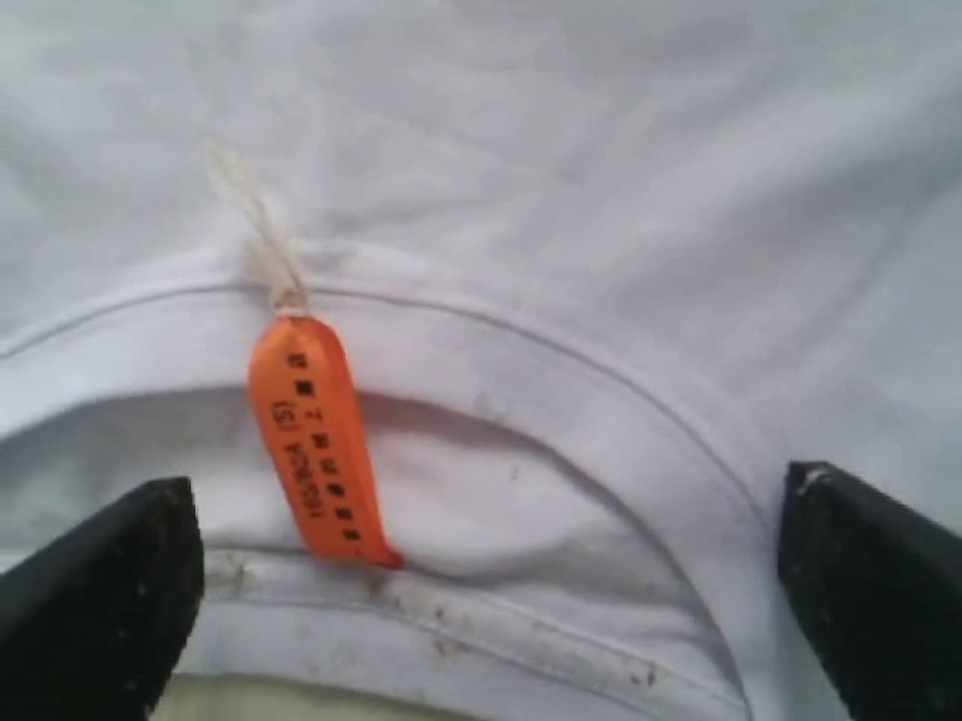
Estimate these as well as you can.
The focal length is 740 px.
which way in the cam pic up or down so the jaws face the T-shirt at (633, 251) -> Move the hand up.
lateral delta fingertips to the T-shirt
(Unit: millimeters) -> I'd say 26mm right.
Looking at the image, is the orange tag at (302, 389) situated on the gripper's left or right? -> Left for the orange tag at (302, 389).
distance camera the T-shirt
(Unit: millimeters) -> Close to 132mm.
